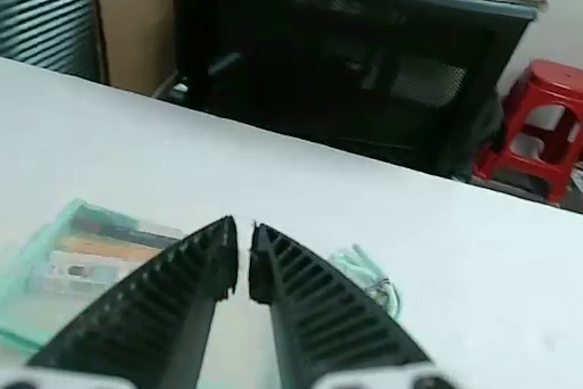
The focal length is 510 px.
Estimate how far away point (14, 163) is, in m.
0.48
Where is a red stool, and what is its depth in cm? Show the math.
Location: (549, 82)
Opposite edges: (522, 171), (567, 66)
Span in pixels = √((567 - 522)² + (171 - 66)²) = 114 px
True span ≈ 37.1 cm
Distance = focal length · true span / span in pixels = 510 · 37.1 / 114 = 166.0 cm
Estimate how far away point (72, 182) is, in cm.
47.3
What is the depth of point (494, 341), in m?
0.39
